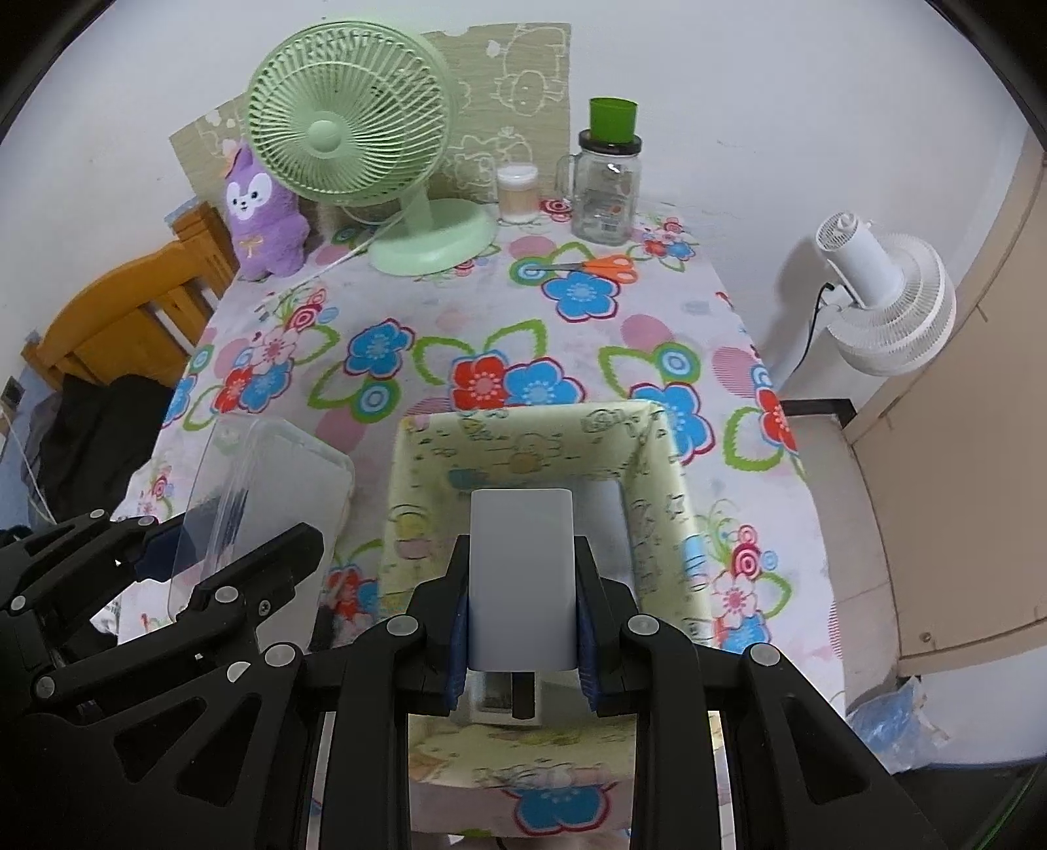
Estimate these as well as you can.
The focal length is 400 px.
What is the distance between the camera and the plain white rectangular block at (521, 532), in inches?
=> 3.8 in
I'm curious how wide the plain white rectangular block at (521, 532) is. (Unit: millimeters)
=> 25 mm
